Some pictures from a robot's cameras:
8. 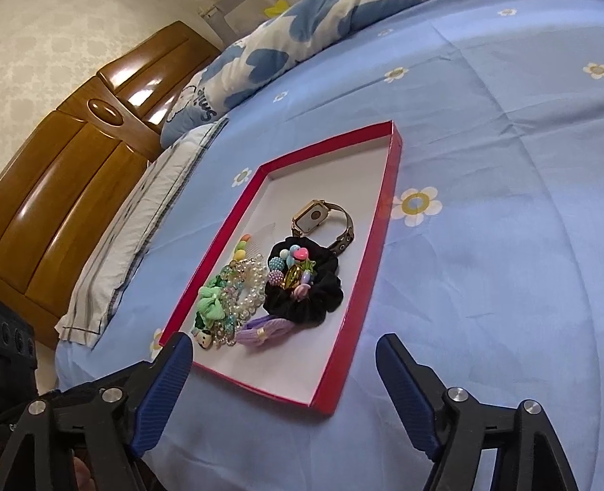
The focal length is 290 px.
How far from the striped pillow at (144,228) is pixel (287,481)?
About 62.6 cm.

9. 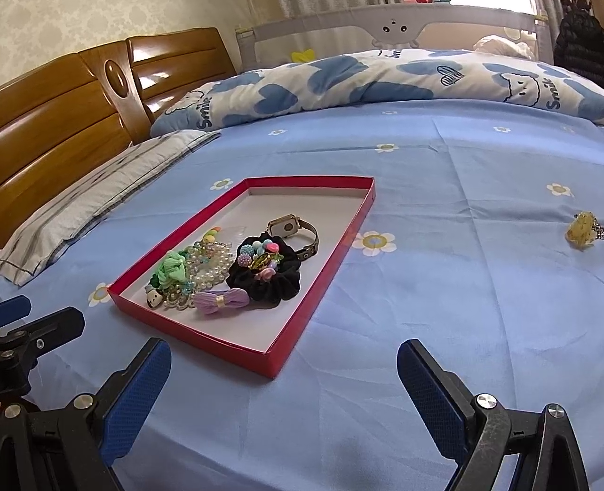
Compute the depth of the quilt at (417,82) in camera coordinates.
About 74.8 cm.

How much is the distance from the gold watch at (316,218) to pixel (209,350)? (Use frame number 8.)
About 16.6 cm.

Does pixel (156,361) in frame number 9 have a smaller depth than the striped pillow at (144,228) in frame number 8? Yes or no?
Yes.

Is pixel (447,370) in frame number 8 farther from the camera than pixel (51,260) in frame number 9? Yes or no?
No.

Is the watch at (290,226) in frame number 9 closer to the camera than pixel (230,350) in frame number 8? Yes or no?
No.

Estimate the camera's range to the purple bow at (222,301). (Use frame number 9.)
About 23.0 cm.

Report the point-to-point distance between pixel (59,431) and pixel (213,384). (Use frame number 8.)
About 19.2 cm.

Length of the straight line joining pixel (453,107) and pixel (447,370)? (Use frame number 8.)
About 27.6 cm.

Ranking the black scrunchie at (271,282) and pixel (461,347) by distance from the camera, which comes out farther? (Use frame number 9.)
The black scrunchie at (271,282).

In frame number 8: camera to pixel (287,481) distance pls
About 13.6 cm.

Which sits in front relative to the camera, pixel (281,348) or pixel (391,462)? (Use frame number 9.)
Pixel (391,462).

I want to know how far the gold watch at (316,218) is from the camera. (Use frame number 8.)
About 28.0 cm.

